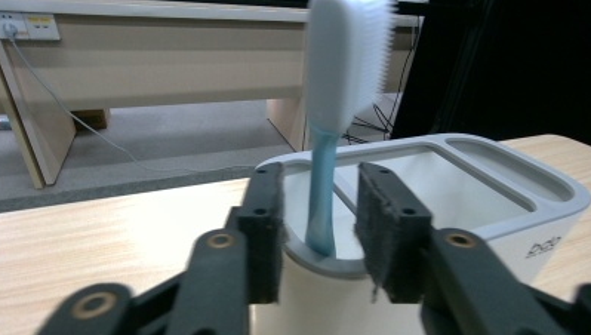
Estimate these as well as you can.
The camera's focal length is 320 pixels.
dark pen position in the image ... not in view
